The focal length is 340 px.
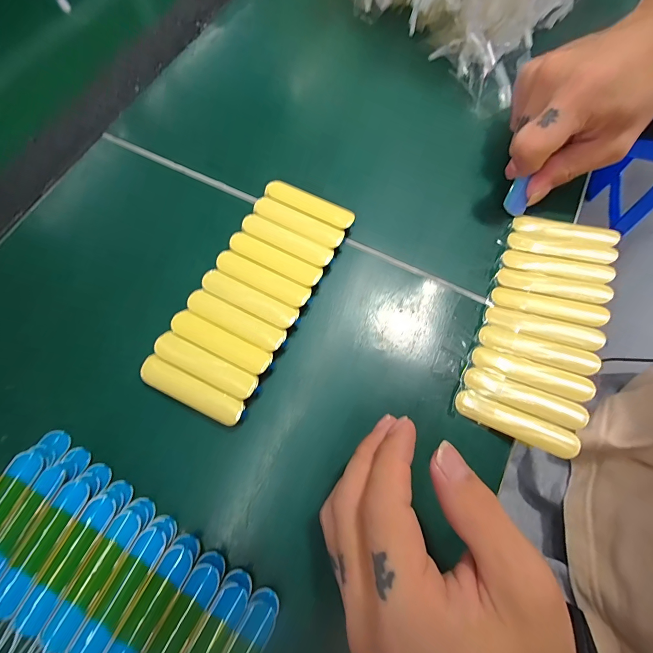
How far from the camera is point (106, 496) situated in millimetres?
175

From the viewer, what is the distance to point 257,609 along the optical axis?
161 millimetres

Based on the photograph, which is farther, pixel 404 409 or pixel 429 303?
pixel 429 303

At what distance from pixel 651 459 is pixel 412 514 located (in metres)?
0.332

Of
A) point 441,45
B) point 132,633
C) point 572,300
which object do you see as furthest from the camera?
point 441,45

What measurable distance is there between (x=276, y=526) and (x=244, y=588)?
29mm

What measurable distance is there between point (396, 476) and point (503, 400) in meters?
0.099

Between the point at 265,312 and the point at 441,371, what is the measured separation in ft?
0.366

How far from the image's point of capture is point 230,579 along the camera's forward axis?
0.167 meters

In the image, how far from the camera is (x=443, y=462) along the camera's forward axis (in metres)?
0.131

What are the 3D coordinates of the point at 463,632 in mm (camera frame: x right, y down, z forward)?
(43, 96, 108)

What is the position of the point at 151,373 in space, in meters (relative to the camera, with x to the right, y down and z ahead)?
(-0.099, 0.026, 0.193)

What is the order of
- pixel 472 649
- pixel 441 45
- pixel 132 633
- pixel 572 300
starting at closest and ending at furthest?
pixel 472 649 < pixel 132 633 < pixel 572 300 < pixel 441 45

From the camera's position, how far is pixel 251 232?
0.224 meters

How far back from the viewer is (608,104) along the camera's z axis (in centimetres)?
19.0

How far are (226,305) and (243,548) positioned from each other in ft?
0.432

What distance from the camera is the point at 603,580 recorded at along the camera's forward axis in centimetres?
29.1

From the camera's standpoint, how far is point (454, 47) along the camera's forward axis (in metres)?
0.285

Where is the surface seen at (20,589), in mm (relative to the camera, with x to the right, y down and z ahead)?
(-143, 123, 161)

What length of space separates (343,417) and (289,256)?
10.5cm

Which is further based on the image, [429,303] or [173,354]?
[429,303]

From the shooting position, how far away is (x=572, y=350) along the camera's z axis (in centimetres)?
19.6

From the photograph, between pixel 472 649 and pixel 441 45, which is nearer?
pixel 472 649
